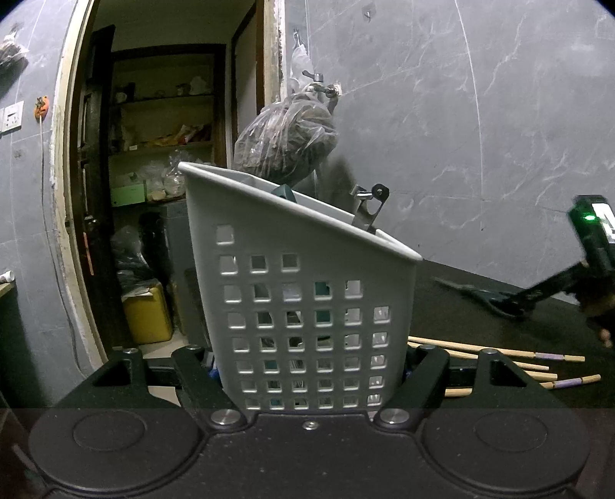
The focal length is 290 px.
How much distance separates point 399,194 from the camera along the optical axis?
0.639 m

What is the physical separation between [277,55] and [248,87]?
2.301ft

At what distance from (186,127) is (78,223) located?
51.41 inches

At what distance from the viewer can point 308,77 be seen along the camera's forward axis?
71.1cm

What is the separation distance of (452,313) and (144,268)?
1.655 m

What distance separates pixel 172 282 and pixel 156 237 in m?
0.422

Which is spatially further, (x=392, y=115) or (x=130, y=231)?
(x=130, y=231)

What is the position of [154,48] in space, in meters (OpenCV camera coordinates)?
(-1.094, -1.518, 1.340)

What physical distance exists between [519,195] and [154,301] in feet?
5.608

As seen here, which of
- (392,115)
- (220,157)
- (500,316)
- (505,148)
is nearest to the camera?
(500,316)

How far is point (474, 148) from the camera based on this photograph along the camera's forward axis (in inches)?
17.38

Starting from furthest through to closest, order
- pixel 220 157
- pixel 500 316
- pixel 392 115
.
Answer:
pixel 220 157 → pixel 392 115 → pixel 500 316

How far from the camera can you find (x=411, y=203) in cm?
61.5

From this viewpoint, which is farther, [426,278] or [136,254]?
[136,254]

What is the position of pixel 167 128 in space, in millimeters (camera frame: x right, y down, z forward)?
(-1004, -957, 1657)

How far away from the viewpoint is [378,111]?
24.87 inches

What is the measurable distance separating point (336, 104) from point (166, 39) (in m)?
1.621

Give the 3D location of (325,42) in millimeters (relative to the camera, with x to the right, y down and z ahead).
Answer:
(49, -728, 728)

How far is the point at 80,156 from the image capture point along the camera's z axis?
106.5cm

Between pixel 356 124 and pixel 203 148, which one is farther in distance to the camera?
pixel 203 148

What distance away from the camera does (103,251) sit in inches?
49.11

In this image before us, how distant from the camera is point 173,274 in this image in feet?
3.882

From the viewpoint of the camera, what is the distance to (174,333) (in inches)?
65.15
